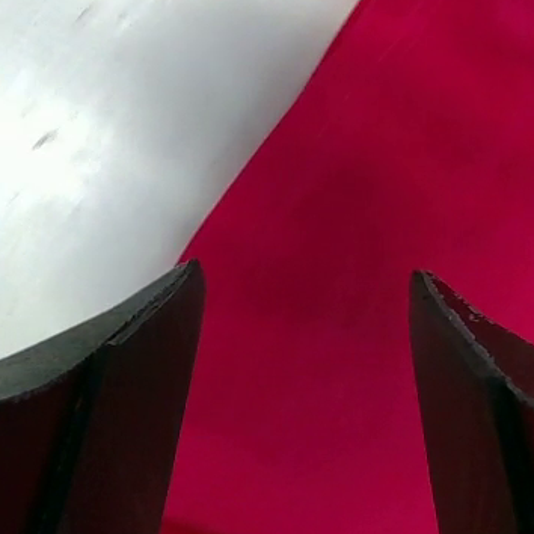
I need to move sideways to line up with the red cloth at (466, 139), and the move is 5 cm right.
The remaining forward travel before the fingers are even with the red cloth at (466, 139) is 7 cm.
